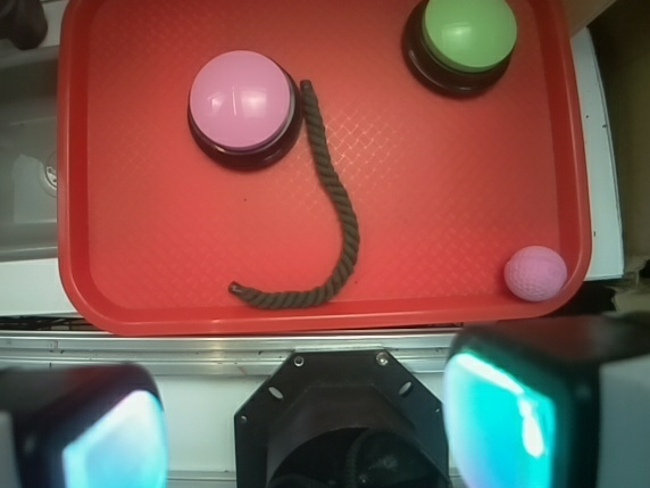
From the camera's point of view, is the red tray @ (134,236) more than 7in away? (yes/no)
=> yes
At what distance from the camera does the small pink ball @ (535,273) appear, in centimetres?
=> It's 26.5cm away.
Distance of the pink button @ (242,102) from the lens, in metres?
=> 0.262m, roughly.
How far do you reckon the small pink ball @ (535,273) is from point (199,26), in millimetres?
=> I'd say 321mm.
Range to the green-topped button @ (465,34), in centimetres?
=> Close to 26.9cm.
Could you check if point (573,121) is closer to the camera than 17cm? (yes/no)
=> no
